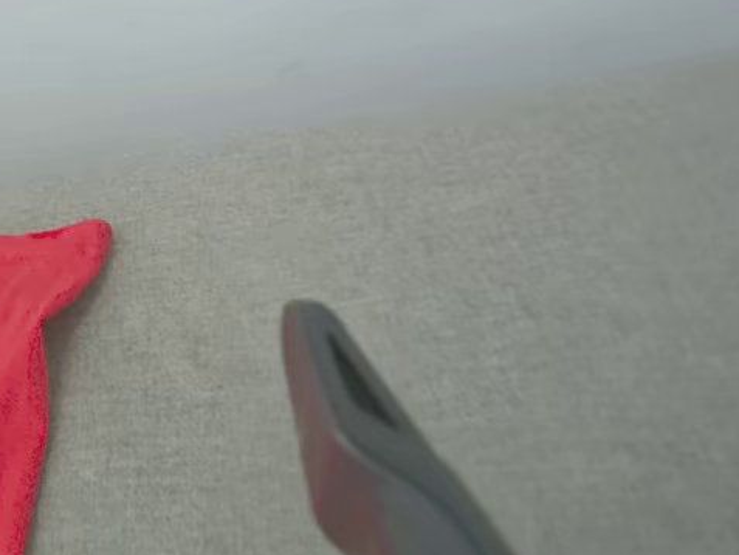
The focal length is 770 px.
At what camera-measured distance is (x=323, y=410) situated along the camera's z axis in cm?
9.1

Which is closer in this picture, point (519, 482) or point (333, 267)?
point (519, 482)

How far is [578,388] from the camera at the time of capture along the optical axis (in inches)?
9.47

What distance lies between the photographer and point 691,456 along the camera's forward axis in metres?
0.229

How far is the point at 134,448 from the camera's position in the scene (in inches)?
8.89

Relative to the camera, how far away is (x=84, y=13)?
418mm

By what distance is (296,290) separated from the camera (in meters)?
0.264

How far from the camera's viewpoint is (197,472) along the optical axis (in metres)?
0.221

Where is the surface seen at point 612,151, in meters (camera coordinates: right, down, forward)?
(0.082, -0.045, 0.306)

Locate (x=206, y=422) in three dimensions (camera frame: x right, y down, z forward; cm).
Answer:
(-4.9, 4.5, 23.1)

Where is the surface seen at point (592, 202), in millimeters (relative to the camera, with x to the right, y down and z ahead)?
(71, -25, 287)

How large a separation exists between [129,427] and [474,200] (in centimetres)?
14.5

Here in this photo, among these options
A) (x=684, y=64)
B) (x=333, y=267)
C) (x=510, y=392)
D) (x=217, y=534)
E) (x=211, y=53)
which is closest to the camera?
(x=217, y=534)

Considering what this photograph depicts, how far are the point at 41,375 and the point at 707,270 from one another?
8.30 inches

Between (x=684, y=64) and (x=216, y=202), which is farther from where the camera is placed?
(x=684, y=64)

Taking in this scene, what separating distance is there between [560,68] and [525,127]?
22.1cm

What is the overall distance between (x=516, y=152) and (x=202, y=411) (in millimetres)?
153

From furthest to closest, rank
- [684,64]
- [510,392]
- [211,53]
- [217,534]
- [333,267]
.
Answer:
[211,53]
[684,64]
[333,267]
[510,392]
[217,534]

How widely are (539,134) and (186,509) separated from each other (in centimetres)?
19.3

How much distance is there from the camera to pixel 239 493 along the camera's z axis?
218mm

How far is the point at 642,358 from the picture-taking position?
0.247 meters

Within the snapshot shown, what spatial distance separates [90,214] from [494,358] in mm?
163

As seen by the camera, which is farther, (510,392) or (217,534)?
(510,392)
